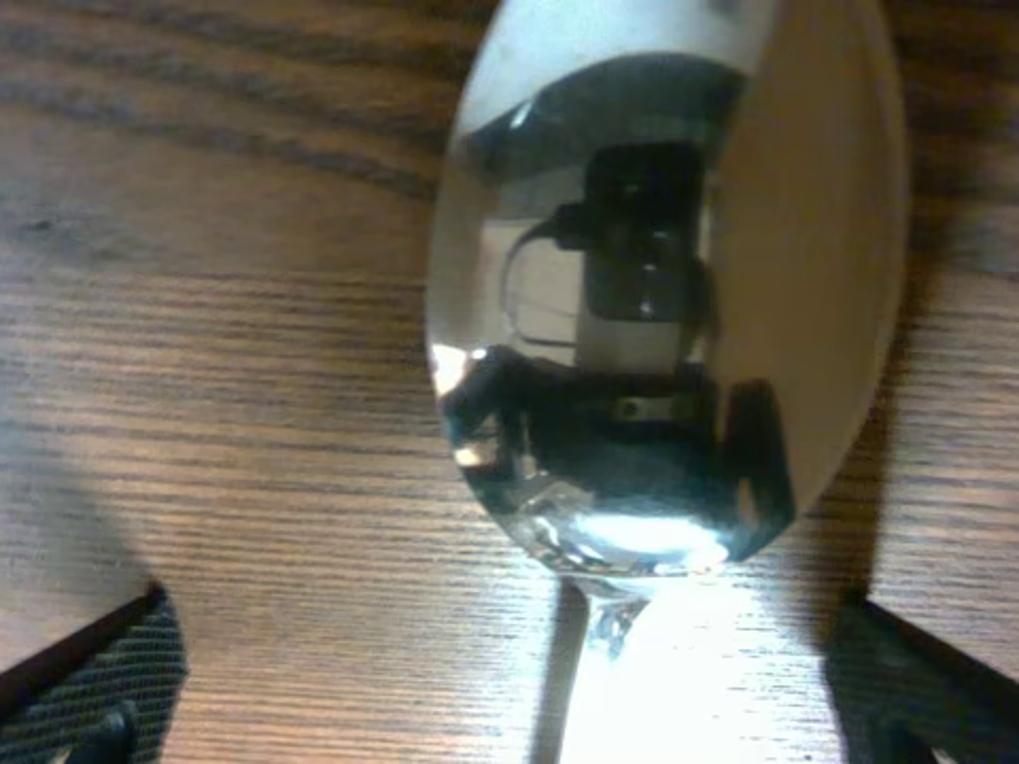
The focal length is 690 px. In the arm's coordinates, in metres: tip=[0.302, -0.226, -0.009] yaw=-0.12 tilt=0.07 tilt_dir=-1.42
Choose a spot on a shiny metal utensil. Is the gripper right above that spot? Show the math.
Shiny metal utensil: pixel (667, 242)
Going straight down, the gripper lands at: (493, 625)
Offset right in the picture ≈ 0.015 m
Offset up in the picture ≈ 0.058 m
Picture right, in the arm's axes = (cos(yaw), sin(yaw)) = (cos(-0.12), sin(-0.12)) = (0.993, -0.120)
Picture up, in the arm's axes = (-sin(yaw), cos(yaw)) = (0.120, 0.993)
Move = offset right × picture right + offset up × picture up = 0.015 × (0.993, -0.120) + 0.058 × (0.120, 0.993) = (0.022, 0.056) m
Target = tip + move = (0.302, -0.226) + (0.022, 0.056) = (0.324, -0.170) m
Distance to move = √(0.022² + 0.056²) = 0.060 m
Lined up (within 0.02 m)? 0.060 ≥ 0.02, so no
